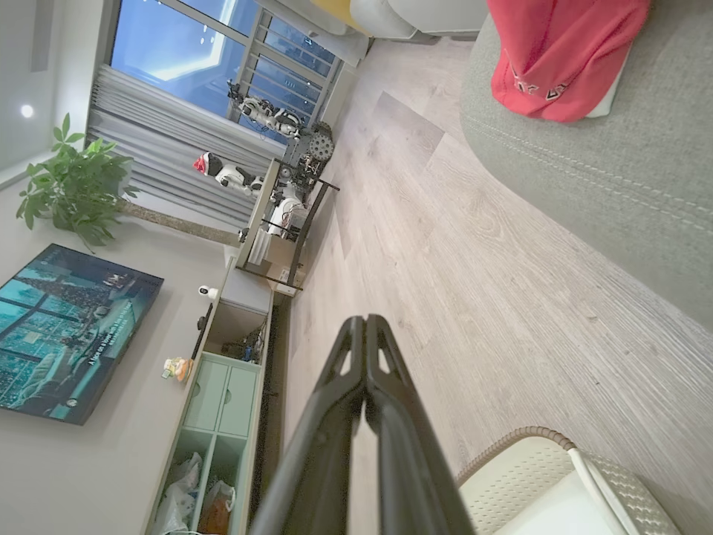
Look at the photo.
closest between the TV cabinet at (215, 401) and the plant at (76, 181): The TV cabinet
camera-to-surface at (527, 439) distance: 0.43 m
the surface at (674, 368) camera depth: 0.43 m
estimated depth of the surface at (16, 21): 2.60 m
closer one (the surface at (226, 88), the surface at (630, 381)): The surface at (630, 381)
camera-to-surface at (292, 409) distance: 1.79 m
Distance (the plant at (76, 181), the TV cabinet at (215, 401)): 1.99 m
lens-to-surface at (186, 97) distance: 3.44 m
